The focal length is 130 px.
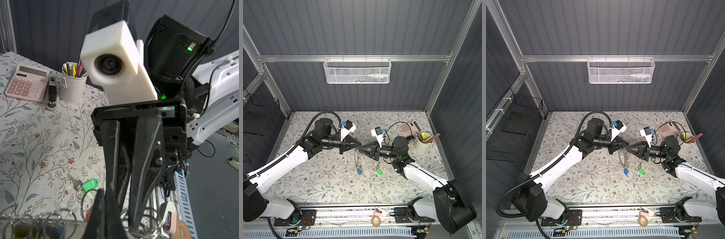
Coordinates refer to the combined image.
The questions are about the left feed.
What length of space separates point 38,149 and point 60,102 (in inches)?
7.77

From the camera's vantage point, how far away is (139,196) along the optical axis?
0.328 ft

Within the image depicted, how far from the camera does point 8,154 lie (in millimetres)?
317

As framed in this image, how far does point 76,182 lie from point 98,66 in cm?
33.3

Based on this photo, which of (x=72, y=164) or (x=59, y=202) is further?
(x=72, y=164)

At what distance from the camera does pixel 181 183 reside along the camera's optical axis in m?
0.49

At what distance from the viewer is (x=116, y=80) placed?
0.10 meters

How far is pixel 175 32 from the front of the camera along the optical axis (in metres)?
0.16

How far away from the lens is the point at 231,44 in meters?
0.54

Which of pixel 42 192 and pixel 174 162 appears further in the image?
pixel 42 192

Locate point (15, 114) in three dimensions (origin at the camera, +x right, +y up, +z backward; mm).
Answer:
(-332, 13, -390)

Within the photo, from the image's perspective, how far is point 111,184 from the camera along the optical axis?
0.352 feet

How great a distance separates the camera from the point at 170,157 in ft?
0.52

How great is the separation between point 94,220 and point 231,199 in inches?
25.87

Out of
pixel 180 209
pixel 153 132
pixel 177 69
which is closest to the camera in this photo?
pixel 153 132

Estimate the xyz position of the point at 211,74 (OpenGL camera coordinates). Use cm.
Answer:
(15.3, 7.2, -24.9)

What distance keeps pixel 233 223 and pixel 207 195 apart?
9.5 centimetres
